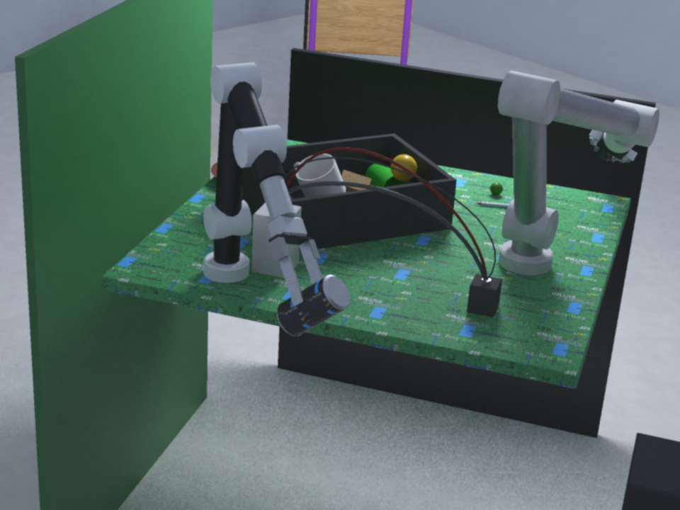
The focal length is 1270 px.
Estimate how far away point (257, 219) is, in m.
2.56
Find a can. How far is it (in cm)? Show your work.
Position in the image: (314, 306)
Opposite edges: (280, 324), (346, 286)
Size in the image = sqrt((346 - 280)**2 + (324 - 286)**2) = 76 px
True size ~ 13.2 cm
Depth = focal length * true size / size in the image = 1270 * 13.2 / 76 = 220.6 cm
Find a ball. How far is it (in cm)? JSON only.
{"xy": [496, 188], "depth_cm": 303.8}
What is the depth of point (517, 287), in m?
2.62
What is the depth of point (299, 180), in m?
2.74
